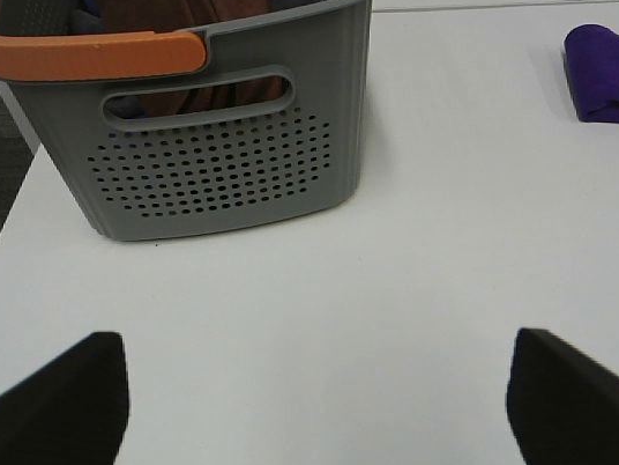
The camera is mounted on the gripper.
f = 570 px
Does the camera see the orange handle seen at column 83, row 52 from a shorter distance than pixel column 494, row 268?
yep
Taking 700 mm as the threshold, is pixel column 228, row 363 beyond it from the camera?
nope
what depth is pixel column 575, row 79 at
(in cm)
54.7 cm
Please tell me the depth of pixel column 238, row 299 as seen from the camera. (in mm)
413 mm
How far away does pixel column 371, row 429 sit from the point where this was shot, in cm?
34.6 cm
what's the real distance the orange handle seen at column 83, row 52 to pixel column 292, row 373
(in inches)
8.9 in
